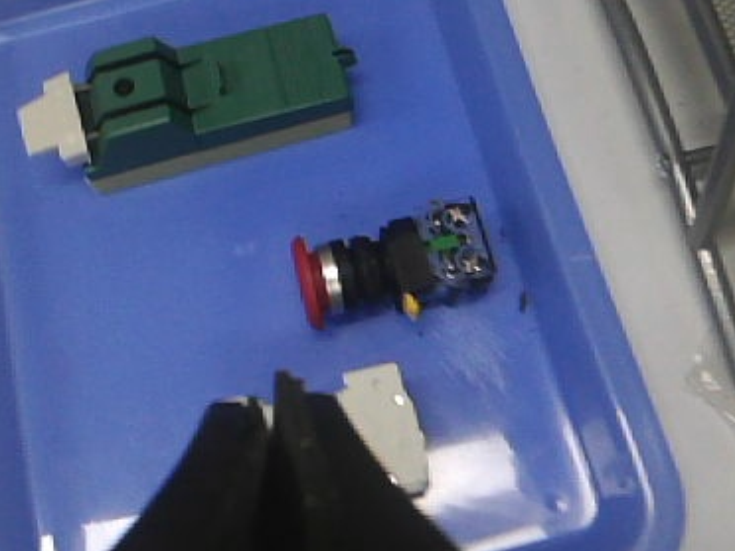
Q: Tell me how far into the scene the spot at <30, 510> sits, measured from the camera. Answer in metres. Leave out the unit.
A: 0.379
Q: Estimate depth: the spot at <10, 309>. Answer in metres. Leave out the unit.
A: 0.406
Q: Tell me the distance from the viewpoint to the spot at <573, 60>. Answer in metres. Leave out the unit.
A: 0.436
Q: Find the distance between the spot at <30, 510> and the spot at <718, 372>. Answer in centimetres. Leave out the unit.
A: 27.4
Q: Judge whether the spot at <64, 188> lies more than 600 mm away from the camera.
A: No.
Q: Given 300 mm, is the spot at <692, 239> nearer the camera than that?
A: No.
